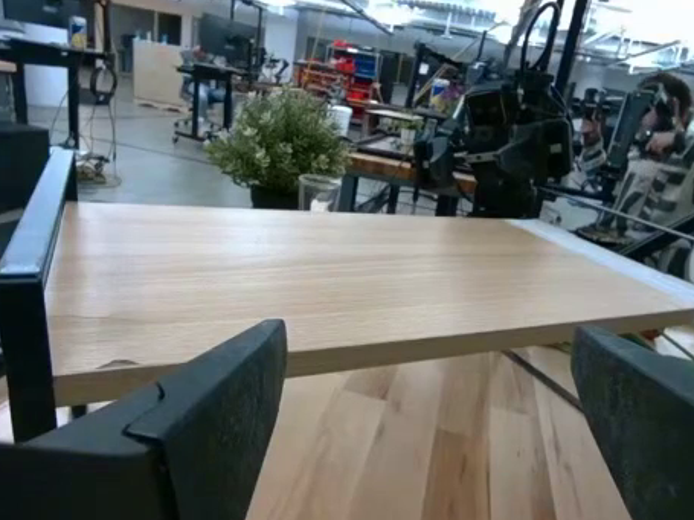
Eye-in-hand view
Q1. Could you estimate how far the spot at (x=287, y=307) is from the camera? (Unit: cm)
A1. The depth is 23.8 centimetres.

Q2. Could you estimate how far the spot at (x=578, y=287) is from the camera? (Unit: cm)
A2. The depth is 32.4 centimetres.

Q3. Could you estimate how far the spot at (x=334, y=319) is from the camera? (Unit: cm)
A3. The depth is 23.2 centimetres.

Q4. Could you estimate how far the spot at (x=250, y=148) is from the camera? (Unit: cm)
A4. The depth is 65.4 centimetres.

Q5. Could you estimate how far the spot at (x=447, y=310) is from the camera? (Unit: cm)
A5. The depth is 26.0 centimetres.

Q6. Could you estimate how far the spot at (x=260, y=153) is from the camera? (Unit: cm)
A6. The depth is 65.2 centimetres.

